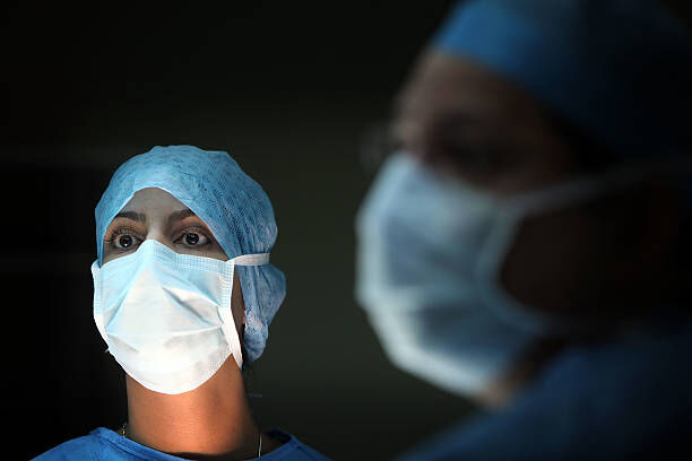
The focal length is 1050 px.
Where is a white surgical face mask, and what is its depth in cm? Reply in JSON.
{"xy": [451, 271], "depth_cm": 72.1}
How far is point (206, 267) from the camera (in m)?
0.936
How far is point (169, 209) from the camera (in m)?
0.940
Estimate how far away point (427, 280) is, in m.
0.729
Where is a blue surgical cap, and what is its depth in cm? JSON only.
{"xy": [217, 211], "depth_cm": 94.9}
